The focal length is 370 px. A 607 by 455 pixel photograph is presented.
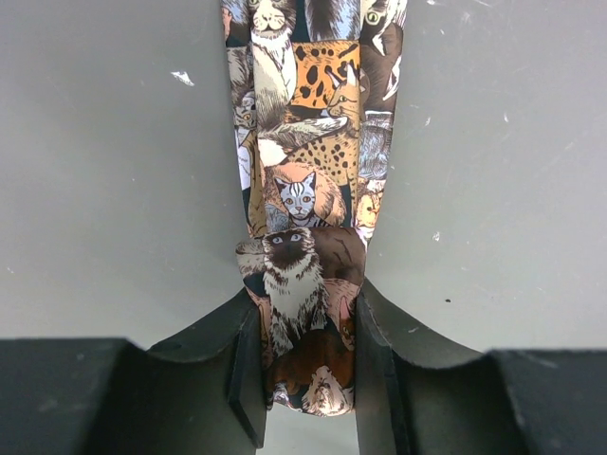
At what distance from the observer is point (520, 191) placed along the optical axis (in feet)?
0.450

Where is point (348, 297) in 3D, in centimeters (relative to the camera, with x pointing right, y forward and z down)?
(1.2, 11.0, 2.1)

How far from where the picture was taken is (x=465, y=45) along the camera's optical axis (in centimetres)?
11.3

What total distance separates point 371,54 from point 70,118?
0.100 m

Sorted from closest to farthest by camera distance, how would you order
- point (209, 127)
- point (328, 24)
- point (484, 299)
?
point (328, 24) < point (209, 127) < point (484, 299)

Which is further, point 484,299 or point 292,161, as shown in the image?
point 484,299

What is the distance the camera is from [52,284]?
0.153 meters

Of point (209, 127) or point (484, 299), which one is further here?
point (484, 299)

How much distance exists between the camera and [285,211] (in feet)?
0.411

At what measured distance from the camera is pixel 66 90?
118 mm

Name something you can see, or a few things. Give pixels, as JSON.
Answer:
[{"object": "cat-print tie", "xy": [314, 142]}]

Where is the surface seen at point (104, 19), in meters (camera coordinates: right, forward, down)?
(-0.061, 0.109, -0.062)

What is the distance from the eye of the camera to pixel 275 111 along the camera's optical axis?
0.363ft

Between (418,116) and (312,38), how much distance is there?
0.044m

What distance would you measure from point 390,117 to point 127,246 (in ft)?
0.361

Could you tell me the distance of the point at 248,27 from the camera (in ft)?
0.343

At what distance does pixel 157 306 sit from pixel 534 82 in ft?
0.543

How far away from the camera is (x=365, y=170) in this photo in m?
0.126
